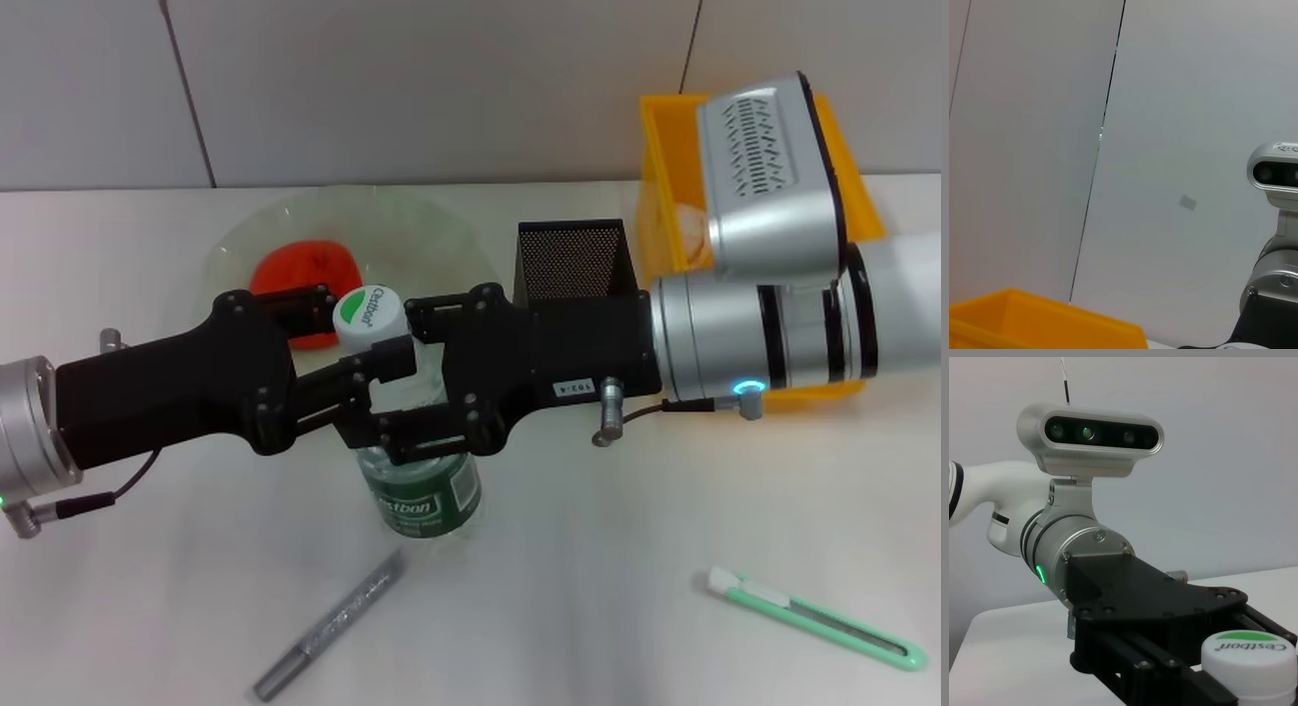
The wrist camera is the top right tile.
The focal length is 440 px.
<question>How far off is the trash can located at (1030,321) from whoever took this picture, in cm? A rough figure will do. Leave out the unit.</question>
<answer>55</answer>
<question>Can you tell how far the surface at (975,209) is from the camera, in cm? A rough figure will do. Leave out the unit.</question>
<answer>57</answer>
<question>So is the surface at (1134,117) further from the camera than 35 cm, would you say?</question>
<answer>Yes</answer>
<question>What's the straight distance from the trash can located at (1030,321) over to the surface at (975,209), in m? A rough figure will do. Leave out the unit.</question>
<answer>0.16</answer>
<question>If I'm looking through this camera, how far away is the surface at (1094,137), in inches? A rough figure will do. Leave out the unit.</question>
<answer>34</answer>
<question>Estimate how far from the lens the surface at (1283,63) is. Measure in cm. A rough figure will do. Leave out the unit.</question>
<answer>78</answer>
